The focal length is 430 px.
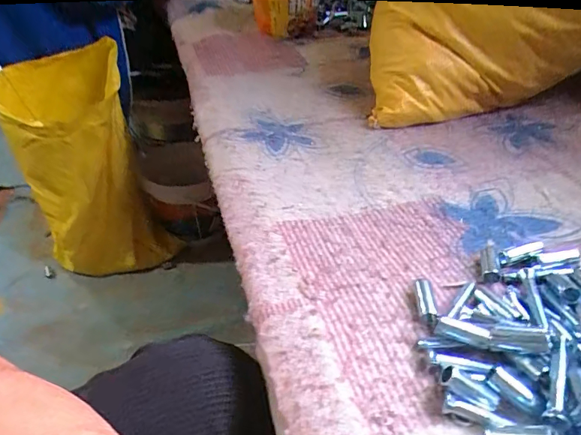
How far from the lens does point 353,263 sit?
34.7 centimetres

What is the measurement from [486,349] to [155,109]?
0.967 metres

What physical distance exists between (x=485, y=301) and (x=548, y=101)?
1.131 feet

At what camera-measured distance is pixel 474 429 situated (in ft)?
0.797

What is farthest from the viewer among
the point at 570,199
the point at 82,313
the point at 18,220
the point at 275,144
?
the point at 18,220

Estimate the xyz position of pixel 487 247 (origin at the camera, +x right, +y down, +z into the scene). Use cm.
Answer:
(16.3, 2.5, 35.4)

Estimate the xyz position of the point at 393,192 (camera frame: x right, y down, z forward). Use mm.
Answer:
(101, -25, 423)

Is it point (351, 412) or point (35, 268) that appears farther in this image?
point (35, 268)

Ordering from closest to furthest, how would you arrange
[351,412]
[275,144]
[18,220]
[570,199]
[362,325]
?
[351,412] → [362,325] → [570,199] → [275,144] → [18,220]

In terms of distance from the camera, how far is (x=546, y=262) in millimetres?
331

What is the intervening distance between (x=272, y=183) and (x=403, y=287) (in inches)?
6.70

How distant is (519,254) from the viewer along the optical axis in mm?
342

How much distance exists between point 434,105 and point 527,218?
178 mm

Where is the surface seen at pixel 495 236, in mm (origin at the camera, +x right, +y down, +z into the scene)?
(175, 16, 368)

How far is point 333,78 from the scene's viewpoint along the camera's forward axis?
585 mm

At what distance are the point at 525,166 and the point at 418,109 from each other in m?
0.130

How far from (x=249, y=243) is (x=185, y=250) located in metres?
0.803

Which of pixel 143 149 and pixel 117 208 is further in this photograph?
pixel 143 149

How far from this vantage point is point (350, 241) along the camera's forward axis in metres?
0.372

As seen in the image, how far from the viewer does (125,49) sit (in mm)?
1021

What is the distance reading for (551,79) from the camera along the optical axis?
19.53 inches

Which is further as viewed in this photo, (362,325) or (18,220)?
(18,220)

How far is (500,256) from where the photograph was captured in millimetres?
342
